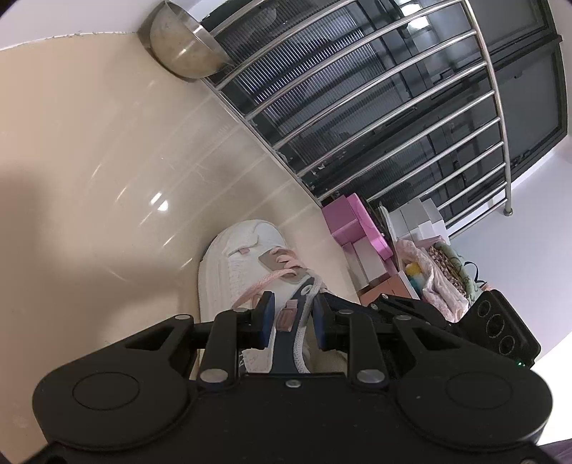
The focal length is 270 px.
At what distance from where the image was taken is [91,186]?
17.0cm

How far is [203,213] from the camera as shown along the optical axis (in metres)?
0.301

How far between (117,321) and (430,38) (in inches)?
40.18

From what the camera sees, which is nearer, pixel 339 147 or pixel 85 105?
pixel 85 105

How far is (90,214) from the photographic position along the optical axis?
0.158 metres

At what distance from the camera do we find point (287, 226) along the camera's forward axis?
530mm

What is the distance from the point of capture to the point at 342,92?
699mm

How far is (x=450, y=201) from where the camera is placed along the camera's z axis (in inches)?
39.55

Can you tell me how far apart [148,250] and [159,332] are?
146 mm

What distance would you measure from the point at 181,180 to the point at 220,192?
0.077m

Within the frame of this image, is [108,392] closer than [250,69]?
Yes

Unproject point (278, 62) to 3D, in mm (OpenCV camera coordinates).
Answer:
(-36, -481, 607)

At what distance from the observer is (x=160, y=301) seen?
0.182m

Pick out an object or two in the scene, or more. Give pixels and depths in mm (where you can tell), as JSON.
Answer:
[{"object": "steel bowl", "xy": [182, 46], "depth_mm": 358}, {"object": "grey-white lace", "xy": [299, 347]}, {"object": "white sneaker", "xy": [236, 261], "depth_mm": 207}]

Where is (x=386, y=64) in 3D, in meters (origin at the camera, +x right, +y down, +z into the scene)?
(0.299, -0.543, 0.656)

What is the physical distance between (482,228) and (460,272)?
0.692m

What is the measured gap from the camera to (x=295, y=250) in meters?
0.491

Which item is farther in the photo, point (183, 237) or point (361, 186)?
point (361, 186)
